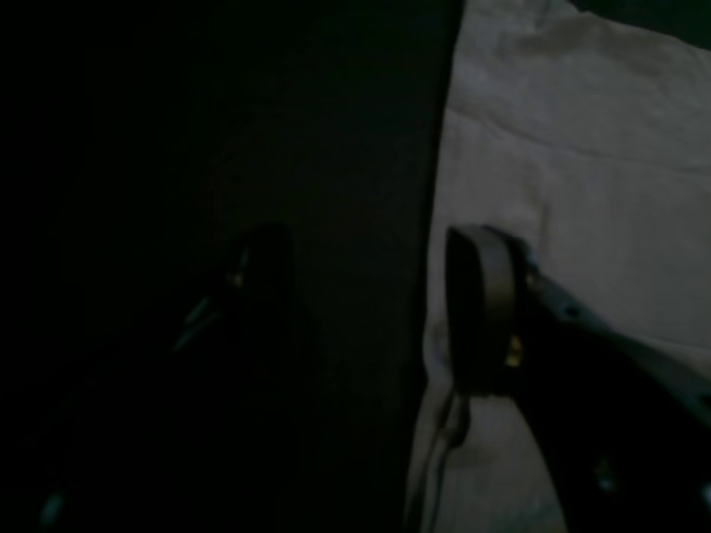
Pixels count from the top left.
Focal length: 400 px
I'm wondering how far pixel (338, 192) is from the T-shirt at (637, 184). Use inches. Answer: 7 inches
Depth reading at the T-shirt at (637, 184) (inches)? Answer: 9 inches
Based on this photo, what's the distance between pixel (532, 483) and pixel (394, 124) (inches)? Answer: 8 inches
Pixel (394, 124) — depth (inches)? Answer: 8 inches
Tell me how far into the scene pixel (558, 266) sits, measured from the camera. Use inches. Answer: 8 inches
